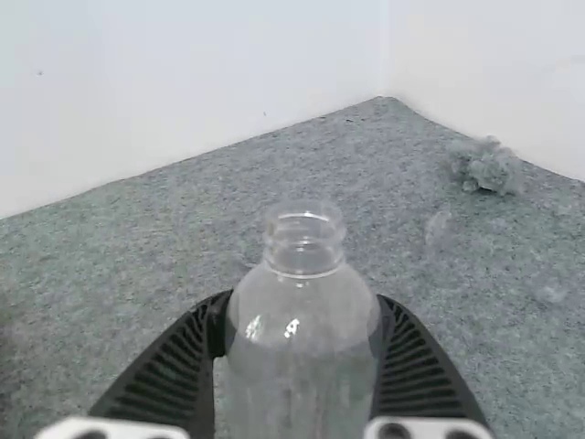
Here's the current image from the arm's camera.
Need depth of the spot at pixel (430, 276) from the camera. Measure in cm.
~33.4 cm

distance camera the spot at pixel (59, 21)
Measure in cm.
~38.3 cm

Which is farther out, the spot at pixel (259, 208) or the spot at pixel (329, 49)?
the spot at pixel (329, 49)

How far from the spot at pixel (329, 49) is the spot at pixel (430, 276), in cm?
~36.1 cm

At what distance from the camera does the spot at pixel (158, 141) appear, in cm?
~49.1 cm

I want to know how far the spot at pixel (179, 123) is from the camera. Measure in cm.
~49.5 cm

